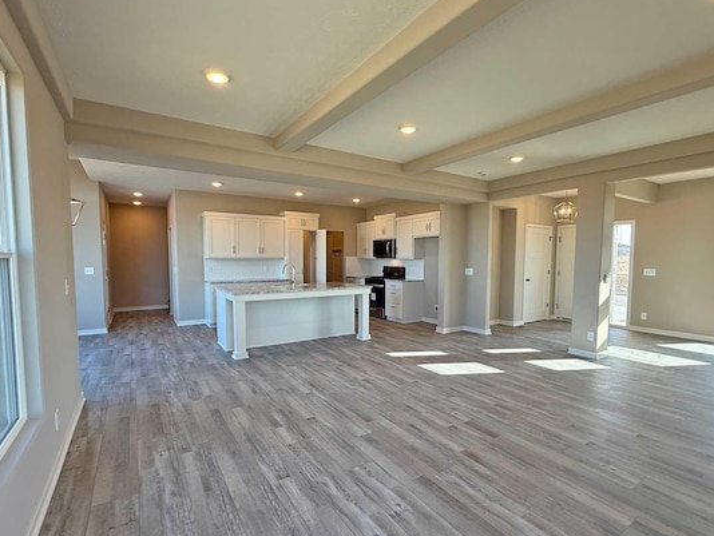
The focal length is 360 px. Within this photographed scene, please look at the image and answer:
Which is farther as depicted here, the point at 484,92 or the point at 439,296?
the point at 439,296

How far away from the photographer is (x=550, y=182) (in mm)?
5512

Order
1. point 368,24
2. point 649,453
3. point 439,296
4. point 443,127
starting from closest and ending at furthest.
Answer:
point 368,24
point 649,453
point 443,127
point 439,296

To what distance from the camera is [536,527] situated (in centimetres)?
182

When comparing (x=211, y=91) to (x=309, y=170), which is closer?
(x=211, y=91)

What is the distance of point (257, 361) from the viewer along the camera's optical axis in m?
4.76

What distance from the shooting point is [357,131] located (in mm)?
3852

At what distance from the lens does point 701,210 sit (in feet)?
20.1

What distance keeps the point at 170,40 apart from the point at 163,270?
8.17m

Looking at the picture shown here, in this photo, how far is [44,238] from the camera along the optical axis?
2253 millimetres

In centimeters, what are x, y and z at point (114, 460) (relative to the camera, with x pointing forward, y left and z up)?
(238, 168, -133)

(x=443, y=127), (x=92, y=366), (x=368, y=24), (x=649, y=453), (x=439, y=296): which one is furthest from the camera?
(x=439, y=296)

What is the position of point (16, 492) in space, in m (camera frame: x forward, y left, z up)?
(1.52, 1.51, -1.00)

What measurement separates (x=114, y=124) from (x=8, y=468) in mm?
2810

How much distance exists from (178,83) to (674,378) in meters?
5.92

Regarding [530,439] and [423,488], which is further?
[530,439]

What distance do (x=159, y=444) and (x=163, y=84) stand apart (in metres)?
2.76

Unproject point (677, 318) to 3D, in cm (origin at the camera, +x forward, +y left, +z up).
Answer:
(641, -571, -92)

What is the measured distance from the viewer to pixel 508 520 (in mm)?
1864

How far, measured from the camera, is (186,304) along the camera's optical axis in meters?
7.28

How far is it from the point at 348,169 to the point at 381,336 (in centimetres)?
312

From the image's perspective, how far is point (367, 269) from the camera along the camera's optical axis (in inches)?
375

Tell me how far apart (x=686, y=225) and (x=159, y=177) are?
357 inches
